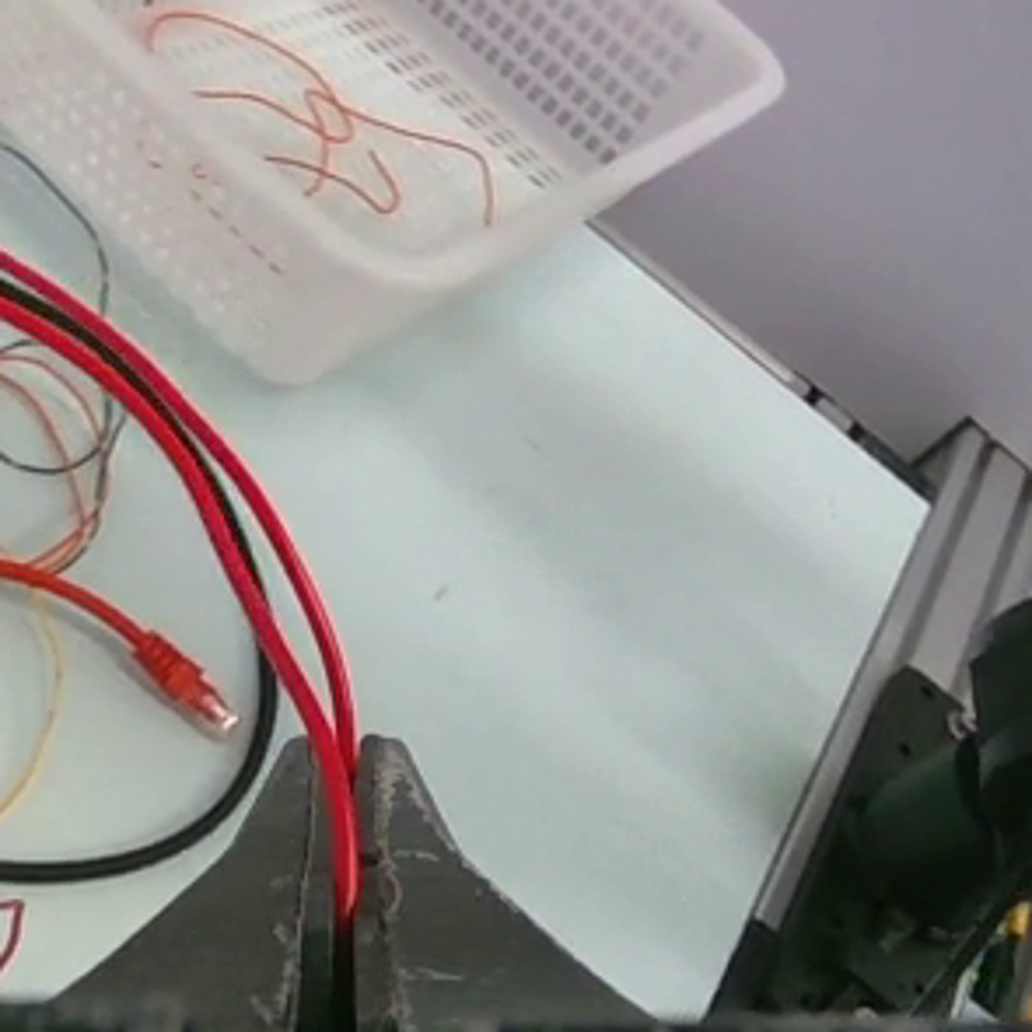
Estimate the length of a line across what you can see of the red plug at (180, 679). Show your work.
Actual span ≈ 4.2 cm
Edges: (140, 639), (232, 730)
Apparent span = √((232 − 140)² + (730 − 639)²) = 129 px
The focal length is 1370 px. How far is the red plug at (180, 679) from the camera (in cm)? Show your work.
Depth = focal length × actual span / apparent span = 1370 × 4.2 / 129 = 44.6 cm
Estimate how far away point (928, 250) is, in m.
0.701
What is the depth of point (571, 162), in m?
0.713
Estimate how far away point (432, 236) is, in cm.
63.7
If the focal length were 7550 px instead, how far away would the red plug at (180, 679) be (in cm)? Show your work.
Depth = focal length × actual span / apparent span = 7550 × 4.2 / 129 = 245.8 cm
